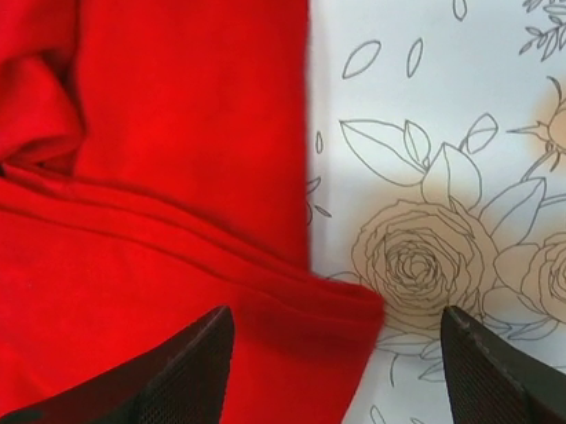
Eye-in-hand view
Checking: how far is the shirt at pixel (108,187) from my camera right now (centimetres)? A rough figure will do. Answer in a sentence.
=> The depth of the shirt at pixel (108,187) is 16 centimetres.
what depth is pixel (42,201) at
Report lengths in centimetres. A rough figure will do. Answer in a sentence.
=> The distance between the lens and pixel (42,201) is 17 centimetres.
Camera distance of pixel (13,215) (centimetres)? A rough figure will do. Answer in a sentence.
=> In this image, the depth of pixel (13,215) is roughly 17 centimetres.
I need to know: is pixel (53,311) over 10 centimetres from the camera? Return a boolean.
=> true
